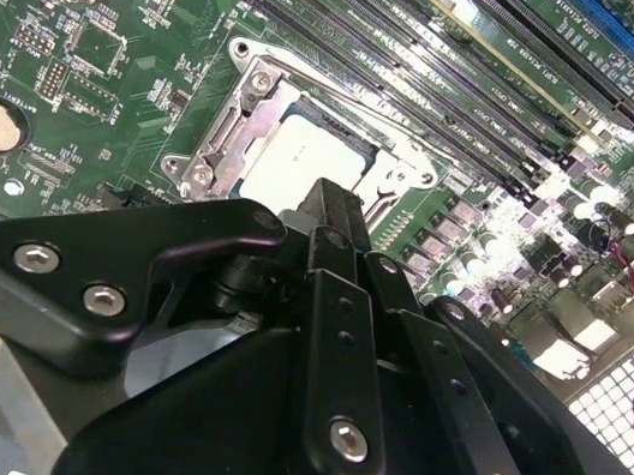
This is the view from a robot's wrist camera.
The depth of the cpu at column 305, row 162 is 19.7cm.
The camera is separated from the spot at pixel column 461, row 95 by 19.4cm.
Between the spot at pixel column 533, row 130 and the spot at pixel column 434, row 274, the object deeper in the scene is the spot at pixel column 434, row 274.
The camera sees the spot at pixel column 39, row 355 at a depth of 6.7cm.
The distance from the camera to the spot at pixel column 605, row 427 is 21.5cm.
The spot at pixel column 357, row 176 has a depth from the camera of 20.3cm.
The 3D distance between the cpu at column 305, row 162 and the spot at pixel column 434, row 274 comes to 8.9cm.
